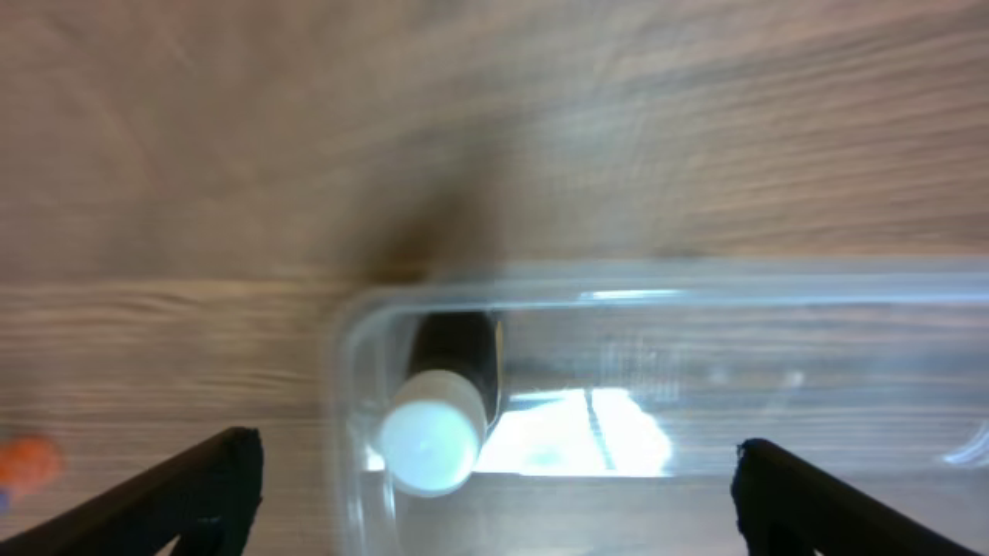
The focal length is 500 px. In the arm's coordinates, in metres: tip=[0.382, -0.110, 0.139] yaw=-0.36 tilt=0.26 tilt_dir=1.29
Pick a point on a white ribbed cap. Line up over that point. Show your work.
White ribbed cap: at (430, 437)
Spot straight below the gripper: (501, 287)
Gap right in the picture ~ -0.017 m
Gap up in the picture ~ -0.017 m
Picture right, in the arm's axes = (cos(yaw), sin(yaw)) = (cos(-0.36), sin(-0.36)) = (0.936, -0.352)
Picture up, in the arm's axes = (-sin(yaw), cos(yaw)) = (0.352, 0.936)
Move = gap right * picture right + gap up * picture up = -0.017 * (0.936, -0.352) + (-0.017) * (0.352, 0.936) = (-0.022, -0.010) m
Goal = tip + move = (0.382, -0.110) + (-0.022, -0.010) = (0.360, -0.120) m
Distance to move = sqrt((-0.022)**2 + (-0.010)**2) = 0.024 m
Lined up before the move (within 0.02 m)? 0.024 >= 0.02, so no
